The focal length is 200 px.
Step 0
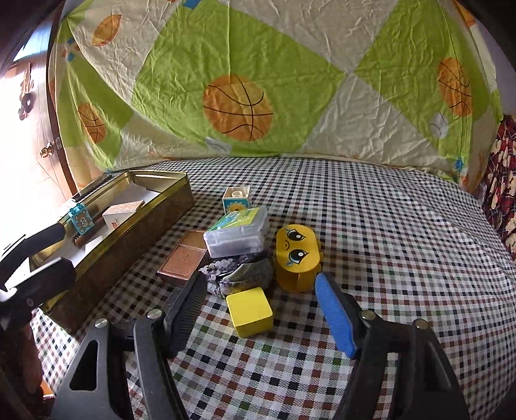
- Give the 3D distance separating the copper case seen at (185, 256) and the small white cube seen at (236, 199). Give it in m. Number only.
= 0.089
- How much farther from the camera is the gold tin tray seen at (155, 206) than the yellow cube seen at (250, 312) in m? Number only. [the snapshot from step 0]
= 0.097
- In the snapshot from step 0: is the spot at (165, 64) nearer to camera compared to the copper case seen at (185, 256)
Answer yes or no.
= No
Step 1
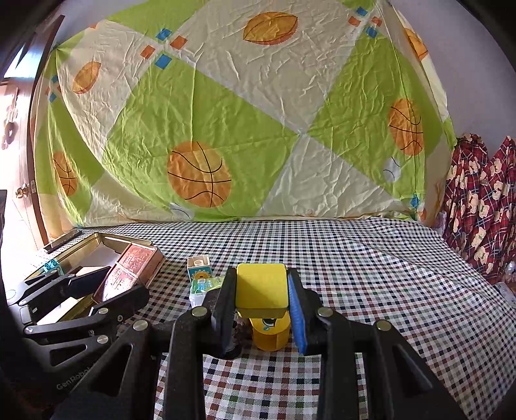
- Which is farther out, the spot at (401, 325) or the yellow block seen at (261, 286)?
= spot at (401, 325)
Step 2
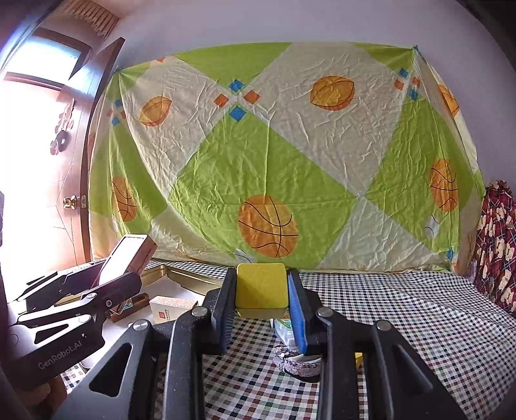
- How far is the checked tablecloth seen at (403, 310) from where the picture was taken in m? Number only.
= 0.281
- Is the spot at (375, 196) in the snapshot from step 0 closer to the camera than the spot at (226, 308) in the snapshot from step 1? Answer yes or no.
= No
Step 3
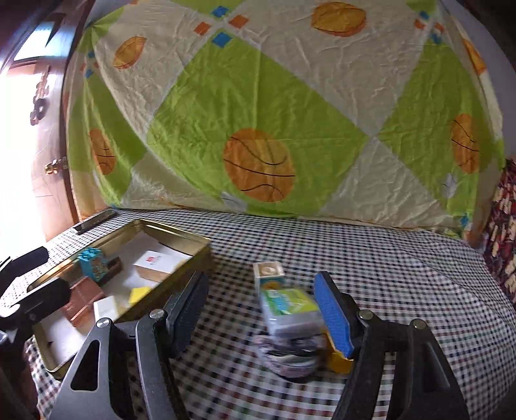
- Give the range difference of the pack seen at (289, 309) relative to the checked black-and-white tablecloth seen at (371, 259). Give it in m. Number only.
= -0.146
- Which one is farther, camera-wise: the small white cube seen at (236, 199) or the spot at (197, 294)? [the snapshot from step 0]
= small white cube seen at (236, 199)
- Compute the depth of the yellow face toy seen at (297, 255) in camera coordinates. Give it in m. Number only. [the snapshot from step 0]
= 0.167
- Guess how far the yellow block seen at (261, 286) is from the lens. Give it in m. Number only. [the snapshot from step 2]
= 0.107
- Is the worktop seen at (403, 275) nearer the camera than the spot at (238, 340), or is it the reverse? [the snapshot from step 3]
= spot at (238, 340)
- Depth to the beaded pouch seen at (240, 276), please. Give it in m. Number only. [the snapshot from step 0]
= 0.146
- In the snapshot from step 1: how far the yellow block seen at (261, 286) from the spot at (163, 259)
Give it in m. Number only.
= 0.103
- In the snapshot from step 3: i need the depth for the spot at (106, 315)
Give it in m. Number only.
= 0.158
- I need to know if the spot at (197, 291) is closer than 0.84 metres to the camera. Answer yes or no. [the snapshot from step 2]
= Yes
